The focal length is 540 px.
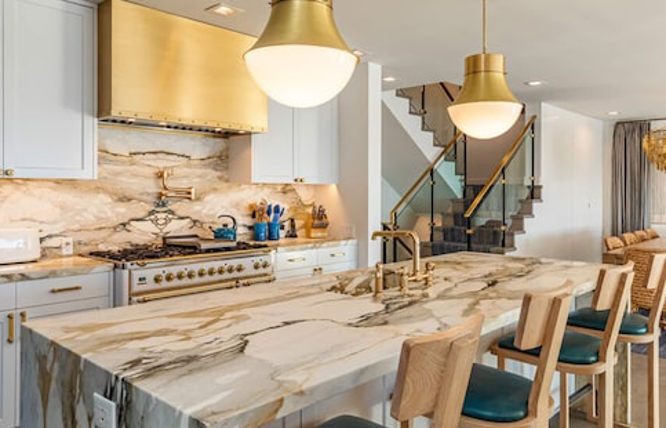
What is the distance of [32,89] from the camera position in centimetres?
329

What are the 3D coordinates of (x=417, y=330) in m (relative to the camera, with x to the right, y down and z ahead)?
(0.28, 0.39, 1.78)

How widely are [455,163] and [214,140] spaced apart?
13.0 feet

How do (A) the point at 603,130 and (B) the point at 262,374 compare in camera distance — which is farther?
(A) the point at 603,130

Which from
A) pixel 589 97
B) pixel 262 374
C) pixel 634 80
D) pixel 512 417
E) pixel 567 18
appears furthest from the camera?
pixel 589 97

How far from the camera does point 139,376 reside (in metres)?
1.34

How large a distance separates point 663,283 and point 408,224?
4439 millimetres

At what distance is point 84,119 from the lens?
11.5 feet

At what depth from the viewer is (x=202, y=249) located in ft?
12.7

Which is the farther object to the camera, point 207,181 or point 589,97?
point 589,97

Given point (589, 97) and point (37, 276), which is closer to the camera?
point (37, 276)

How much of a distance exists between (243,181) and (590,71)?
11.7 ft

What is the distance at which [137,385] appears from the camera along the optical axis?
129cm

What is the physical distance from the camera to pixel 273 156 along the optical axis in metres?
4.59

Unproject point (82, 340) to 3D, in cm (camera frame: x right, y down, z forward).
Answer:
(-75, 38, 165)

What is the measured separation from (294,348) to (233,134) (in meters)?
3.24

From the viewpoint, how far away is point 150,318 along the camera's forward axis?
1.92 metres

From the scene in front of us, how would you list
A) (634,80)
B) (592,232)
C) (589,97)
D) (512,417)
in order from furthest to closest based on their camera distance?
(592,232) → (589,97) → (634,80) → (512,417)

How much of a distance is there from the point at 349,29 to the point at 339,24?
0.56 feet

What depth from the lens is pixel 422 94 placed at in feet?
24.0

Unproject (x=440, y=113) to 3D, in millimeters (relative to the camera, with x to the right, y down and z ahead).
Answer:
(1537, -1428, 7571)

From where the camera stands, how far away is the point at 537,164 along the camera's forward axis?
705cm

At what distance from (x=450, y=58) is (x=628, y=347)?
2784 mm
